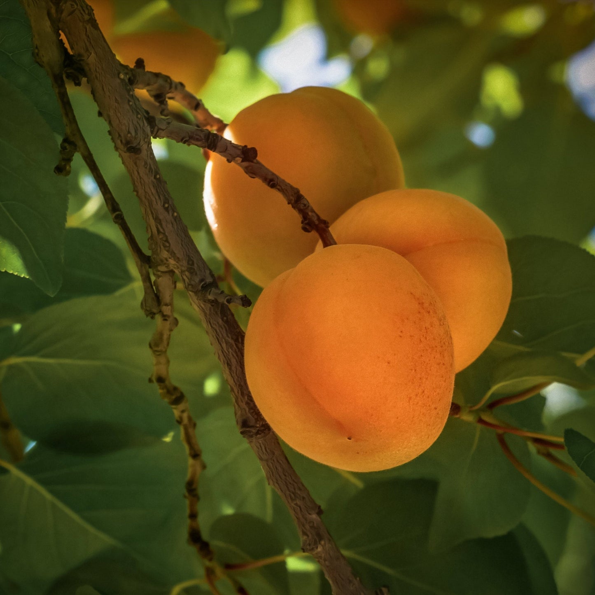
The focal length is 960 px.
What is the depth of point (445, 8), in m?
0.29
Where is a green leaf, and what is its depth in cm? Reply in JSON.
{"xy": [471, 484], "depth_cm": 25.0}
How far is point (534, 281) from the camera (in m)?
0.25
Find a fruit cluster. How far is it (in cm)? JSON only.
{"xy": [353, 292], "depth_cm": 19.2}
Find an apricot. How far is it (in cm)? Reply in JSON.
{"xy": [352, 359], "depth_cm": 18.9}
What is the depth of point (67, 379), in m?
0.27
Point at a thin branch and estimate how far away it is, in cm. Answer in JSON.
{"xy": [177, 406], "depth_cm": 24.0}
